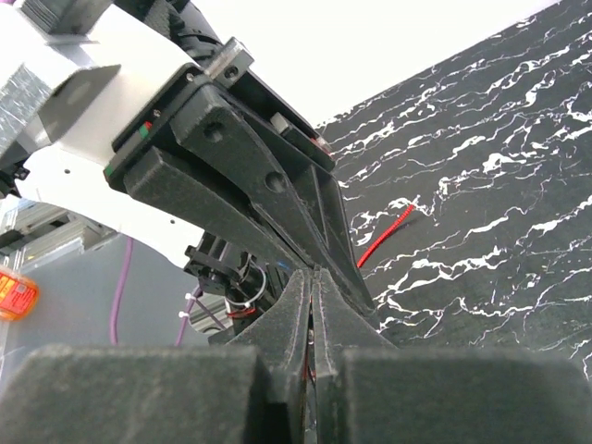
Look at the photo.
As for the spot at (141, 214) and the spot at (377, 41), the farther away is the spot at (377, 41).
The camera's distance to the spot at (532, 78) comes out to six hundred twenty-five millimetres.
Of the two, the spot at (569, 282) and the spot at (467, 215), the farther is the spot at (467, 215).
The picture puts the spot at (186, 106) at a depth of one hundred forty-nine millimetres.
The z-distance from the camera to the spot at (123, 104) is one hundred forty-nine millimetres.
